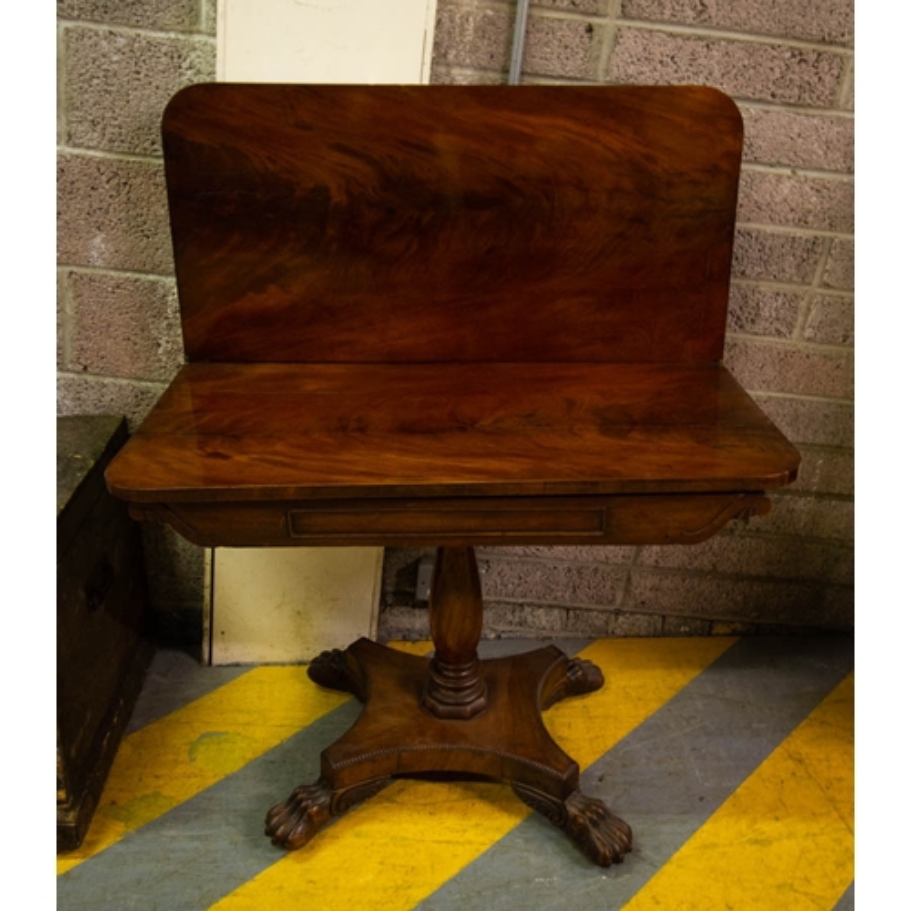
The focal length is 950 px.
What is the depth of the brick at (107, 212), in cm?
167.8
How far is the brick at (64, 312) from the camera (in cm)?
175.3
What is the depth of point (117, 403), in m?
1.825
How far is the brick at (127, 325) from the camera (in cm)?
176.8
